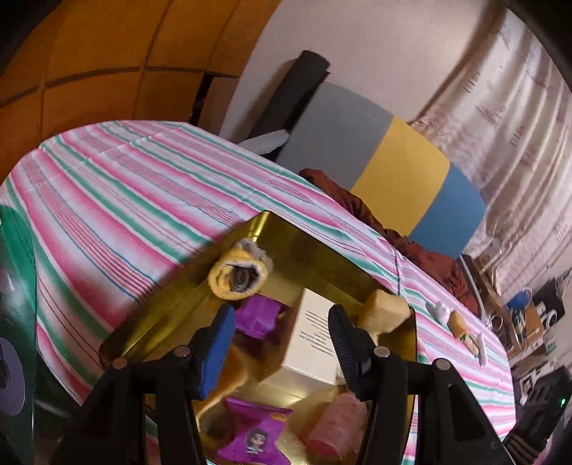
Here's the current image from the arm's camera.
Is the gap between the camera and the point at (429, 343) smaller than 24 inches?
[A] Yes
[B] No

A

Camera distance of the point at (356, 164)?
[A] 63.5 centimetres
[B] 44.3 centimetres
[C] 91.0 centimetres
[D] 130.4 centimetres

C

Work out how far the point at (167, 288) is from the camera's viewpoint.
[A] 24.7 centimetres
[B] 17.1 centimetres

B

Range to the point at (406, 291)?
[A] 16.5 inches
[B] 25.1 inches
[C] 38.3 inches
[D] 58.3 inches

A

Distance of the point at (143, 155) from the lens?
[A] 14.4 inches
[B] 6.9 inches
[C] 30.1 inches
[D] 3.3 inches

A

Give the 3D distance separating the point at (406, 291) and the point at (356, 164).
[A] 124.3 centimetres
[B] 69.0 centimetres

B

